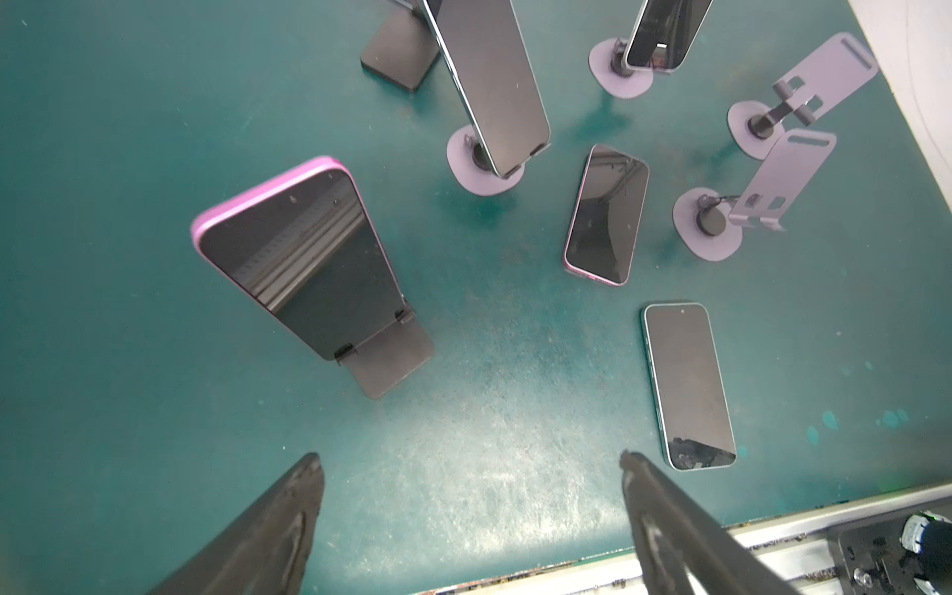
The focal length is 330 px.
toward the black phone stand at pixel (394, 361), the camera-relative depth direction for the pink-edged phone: farther
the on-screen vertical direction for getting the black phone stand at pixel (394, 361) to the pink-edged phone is up
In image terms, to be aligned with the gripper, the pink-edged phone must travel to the right.
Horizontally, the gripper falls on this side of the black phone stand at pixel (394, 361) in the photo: right
